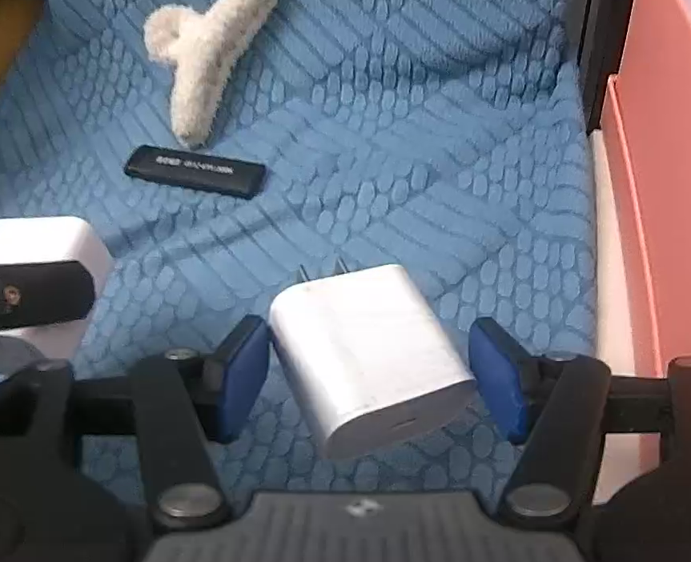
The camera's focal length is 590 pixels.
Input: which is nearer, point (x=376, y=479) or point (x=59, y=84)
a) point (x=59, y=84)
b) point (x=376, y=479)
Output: b)
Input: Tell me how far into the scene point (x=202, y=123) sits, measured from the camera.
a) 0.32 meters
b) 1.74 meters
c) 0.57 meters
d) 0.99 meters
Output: a)
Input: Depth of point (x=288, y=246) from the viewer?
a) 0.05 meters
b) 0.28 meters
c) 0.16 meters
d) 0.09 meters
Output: b)
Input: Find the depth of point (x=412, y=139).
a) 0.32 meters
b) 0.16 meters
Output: a)
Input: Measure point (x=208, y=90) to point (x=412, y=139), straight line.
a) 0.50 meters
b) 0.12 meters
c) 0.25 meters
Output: b)
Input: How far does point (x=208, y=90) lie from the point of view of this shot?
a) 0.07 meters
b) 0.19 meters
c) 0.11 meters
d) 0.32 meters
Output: d)
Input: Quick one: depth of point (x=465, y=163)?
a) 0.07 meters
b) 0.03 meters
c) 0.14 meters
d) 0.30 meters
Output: d)
